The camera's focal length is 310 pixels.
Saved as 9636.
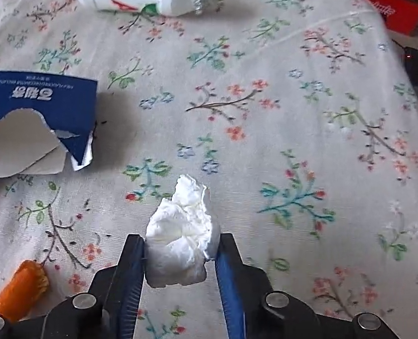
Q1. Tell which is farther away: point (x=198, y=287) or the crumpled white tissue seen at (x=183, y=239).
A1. point (x=198, y=287)

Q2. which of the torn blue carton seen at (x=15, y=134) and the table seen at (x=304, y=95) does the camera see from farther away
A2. the table

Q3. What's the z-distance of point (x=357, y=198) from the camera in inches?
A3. about 6.9 inches

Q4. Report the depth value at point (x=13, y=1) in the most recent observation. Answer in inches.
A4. about 10.3 inches

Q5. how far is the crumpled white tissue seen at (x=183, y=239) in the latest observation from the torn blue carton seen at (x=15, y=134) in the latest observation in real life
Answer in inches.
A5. about 4.8 inches

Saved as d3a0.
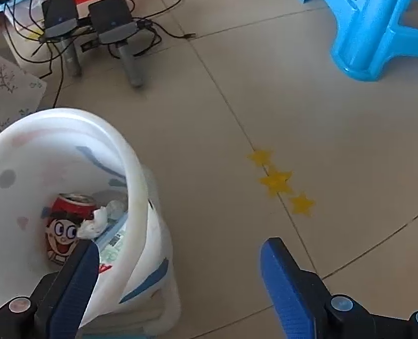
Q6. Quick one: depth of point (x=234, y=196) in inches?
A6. about 21.1 inches

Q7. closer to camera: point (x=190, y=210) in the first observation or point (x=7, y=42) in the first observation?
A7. point (x=190, y=210) in the first observation

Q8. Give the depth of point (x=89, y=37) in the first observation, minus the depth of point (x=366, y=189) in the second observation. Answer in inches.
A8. -11.9 inches

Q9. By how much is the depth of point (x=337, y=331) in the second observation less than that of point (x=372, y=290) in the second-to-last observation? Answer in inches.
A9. 3.3 inches

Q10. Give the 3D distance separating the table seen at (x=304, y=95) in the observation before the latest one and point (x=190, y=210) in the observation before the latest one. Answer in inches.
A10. about 5.2 inches

